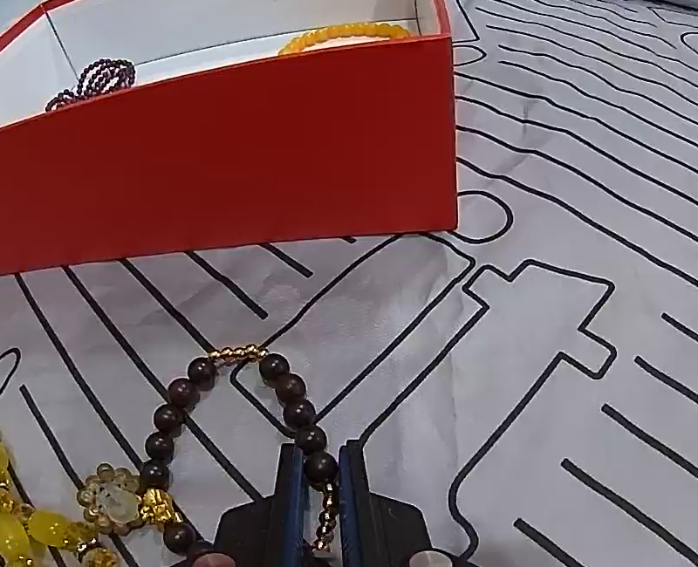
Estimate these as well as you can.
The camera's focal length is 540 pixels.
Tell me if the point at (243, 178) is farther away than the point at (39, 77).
No.
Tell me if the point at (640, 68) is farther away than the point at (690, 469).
Yes.
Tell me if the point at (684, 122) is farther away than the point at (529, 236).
Yes.
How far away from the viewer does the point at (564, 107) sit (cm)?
20.5
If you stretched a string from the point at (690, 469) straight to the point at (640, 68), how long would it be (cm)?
19.9
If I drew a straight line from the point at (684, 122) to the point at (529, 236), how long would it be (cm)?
10.8
